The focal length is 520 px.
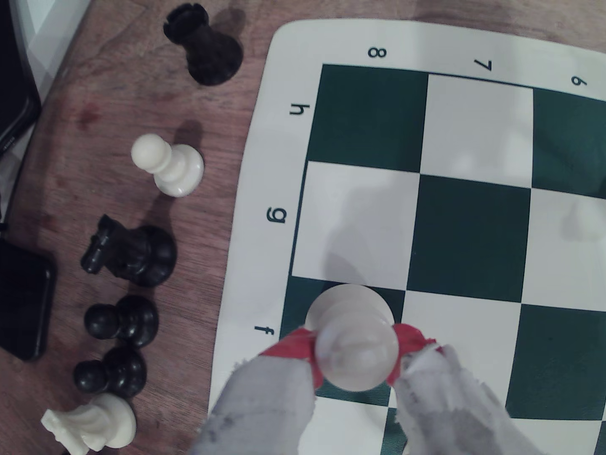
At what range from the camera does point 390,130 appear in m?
0.169

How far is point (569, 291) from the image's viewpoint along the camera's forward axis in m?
0.148

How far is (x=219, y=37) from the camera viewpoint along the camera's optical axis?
0.173 metres

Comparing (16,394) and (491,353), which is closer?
(491,353)

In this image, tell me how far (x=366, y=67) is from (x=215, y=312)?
0.099 meters

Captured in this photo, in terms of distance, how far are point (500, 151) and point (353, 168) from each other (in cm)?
4.9

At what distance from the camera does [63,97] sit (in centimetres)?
20.4

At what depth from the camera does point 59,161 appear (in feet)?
0.649

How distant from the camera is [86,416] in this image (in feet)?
0.511

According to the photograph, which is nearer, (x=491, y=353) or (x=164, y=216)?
(x=491, y=353)

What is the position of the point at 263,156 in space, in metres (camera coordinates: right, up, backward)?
(-0.014, 0.024, -0.176)

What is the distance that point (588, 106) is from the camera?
0.155m

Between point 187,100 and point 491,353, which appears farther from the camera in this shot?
point 187,100

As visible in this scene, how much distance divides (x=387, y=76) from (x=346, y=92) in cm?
1.5

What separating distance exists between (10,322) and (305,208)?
0.133m

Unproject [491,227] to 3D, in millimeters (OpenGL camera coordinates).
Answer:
(59, 0, -157)

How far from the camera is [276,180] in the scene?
6.84 inches

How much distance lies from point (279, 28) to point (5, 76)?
0.147 m

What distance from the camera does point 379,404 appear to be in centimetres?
15.6

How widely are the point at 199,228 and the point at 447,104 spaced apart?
0.095m

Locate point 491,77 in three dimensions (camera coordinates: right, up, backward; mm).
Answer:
(65, 53, -165)
